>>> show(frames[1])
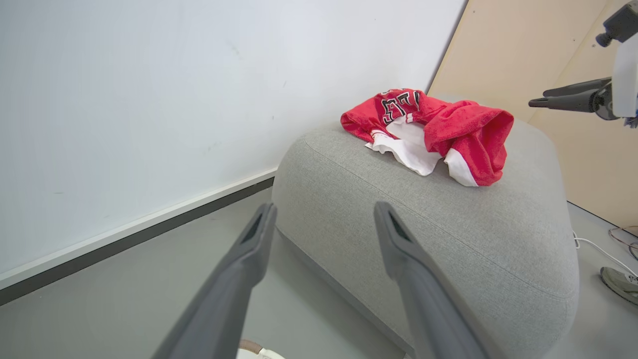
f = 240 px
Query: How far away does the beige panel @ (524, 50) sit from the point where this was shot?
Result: 45.3 inches
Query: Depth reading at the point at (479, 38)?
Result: 49.2 inches
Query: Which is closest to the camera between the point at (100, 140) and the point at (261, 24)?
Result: the point at (100, 140)
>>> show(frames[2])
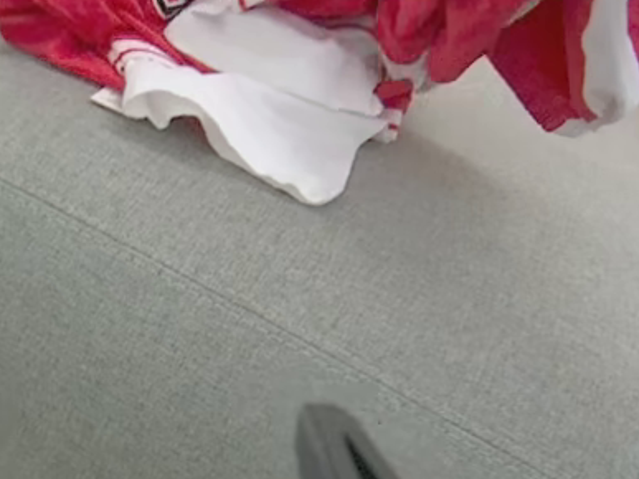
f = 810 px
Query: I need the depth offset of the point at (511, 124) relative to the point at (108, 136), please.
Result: 8.6 inches
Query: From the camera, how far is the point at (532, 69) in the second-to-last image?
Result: 45.5 inches
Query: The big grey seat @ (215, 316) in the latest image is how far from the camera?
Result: 13.4 inches
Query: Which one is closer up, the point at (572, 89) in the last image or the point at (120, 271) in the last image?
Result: the point at (120, 271) in the last image
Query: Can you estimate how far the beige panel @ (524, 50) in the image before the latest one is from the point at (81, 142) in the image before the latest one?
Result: 67.9 inches
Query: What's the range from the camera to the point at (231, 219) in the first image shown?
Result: 28.0 inches
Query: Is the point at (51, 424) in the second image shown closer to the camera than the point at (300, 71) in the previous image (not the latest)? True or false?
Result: true
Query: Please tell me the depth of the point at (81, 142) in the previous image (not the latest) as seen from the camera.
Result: 15.6 inches
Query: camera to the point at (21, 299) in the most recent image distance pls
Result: 13.3 inches
